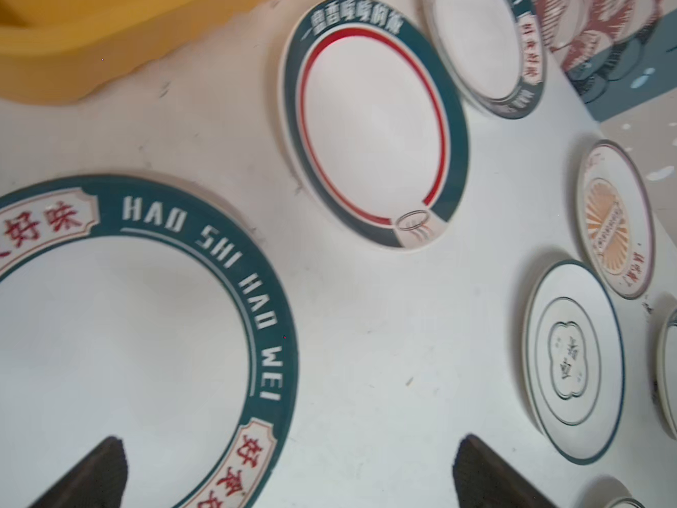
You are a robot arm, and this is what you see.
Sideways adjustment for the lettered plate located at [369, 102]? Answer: 2.7 inches to the right
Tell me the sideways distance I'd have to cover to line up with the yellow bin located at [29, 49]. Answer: 3.3 inches to the left
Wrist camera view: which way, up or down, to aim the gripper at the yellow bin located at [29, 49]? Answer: up
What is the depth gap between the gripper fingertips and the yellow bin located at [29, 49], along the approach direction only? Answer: about 2.8 inches
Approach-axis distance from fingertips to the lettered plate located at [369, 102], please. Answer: about 9.2 inches
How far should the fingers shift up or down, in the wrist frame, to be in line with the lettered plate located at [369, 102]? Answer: 2.6 inches up
